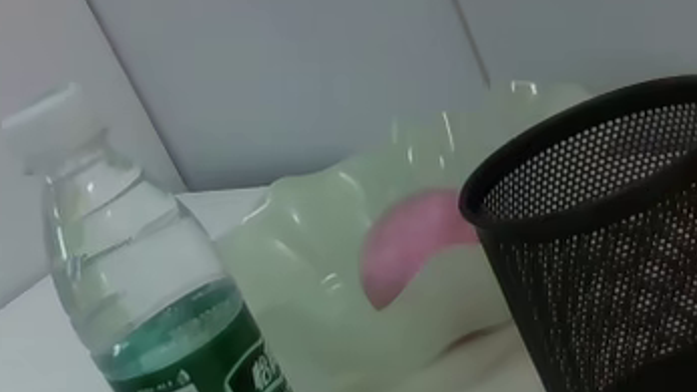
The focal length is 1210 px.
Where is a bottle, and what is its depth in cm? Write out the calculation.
Position in the image: (183, 360)
Opposite edges: (89, 355), (230, 276)
Size in pixels = √((230 - 89)² + (355 - 276)²) = 162 px
Physical size ≈ 5.8 cm
Depth = focal length · physical size / size in pixels = 1210 · 5.8 / 162 = 43.3 cm
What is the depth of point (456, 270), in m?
0.47
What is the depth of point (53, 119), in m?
0.40
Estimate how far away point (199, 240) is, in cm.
43.1
